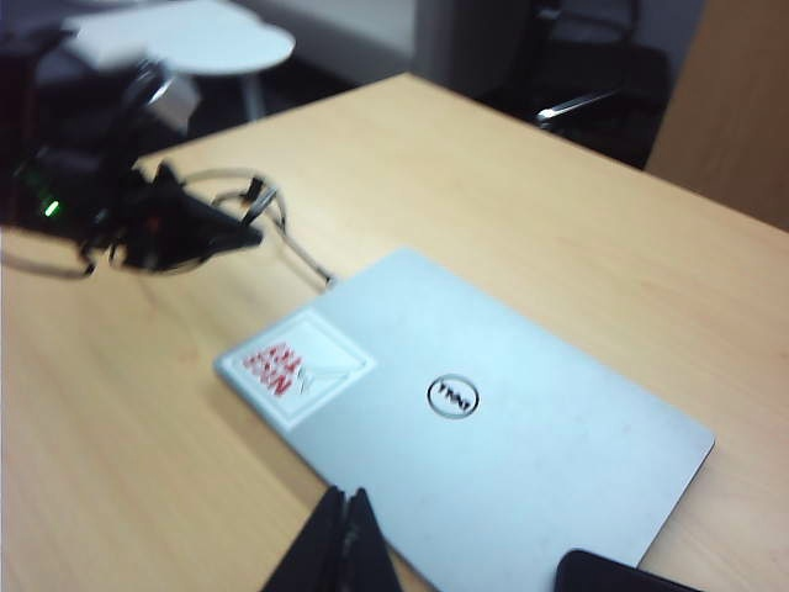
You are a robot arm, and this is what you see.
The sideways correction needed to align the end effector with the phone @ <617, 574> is 132 mm to the right.
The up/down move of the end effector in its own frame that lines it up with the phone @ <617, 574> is 228 mm down.
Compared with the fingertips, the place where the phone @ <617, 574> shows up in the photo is lower.
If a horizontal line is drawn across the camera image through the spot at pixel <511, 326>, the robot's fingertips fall below it.
